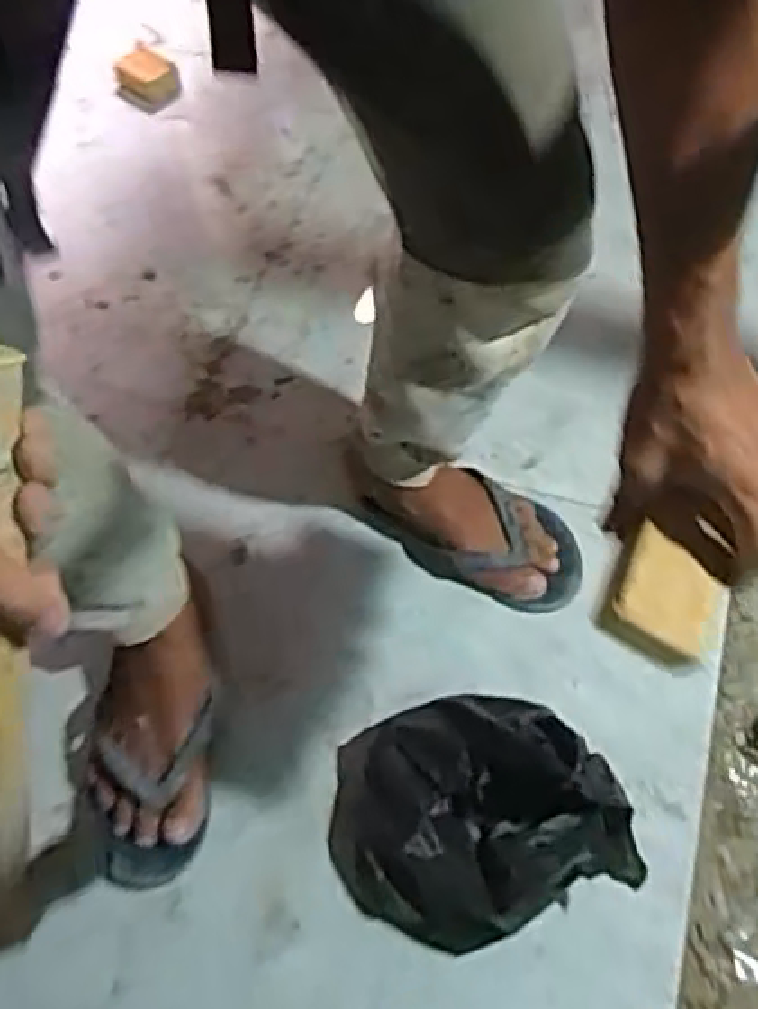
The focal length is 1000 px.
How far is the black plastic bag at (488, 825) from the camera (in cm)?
79.4
